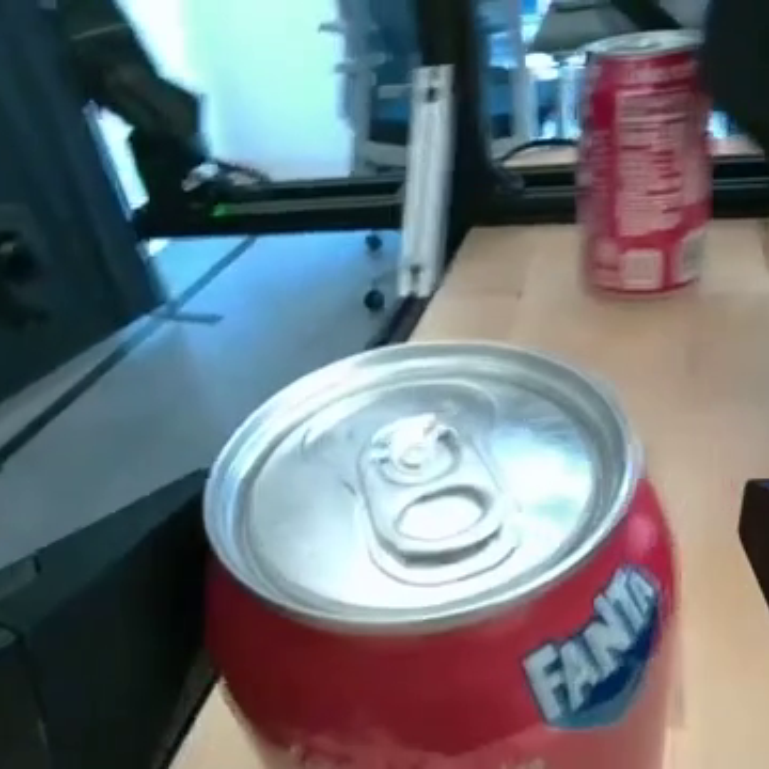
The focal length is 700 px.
Determine whether the red Coca-Cola can located at <644, 203> is positioned to the right of the gripper in the frame.
=> yes
wrist camera vertical offset from the gripper axis to the red Coca-Cola can located at <644, 203>
Tell me briefly.
=> Target offset 2.0 cm up.
How far back from the lens is the red Coca-Cola can located at <644, 203>? Answer in a sentence.
=> That's 33.6 cm.
